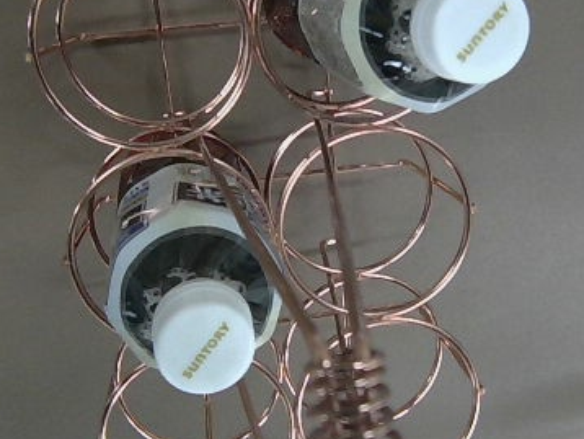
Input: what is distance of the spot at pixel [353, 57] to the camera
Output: ~25.9 cm.
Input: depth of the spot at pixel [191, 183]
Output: ~33.2 cm.
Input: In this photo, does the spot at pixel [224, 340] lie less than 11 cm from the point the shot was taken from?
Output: No.
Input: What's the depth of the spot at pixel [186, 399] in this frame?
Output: ~51.4 cm.
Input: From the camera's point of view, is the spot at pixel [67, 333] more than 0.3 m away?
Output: Yes.
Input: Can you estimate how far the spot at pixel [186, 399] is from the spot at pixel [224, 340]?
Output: ~27.1 cm.
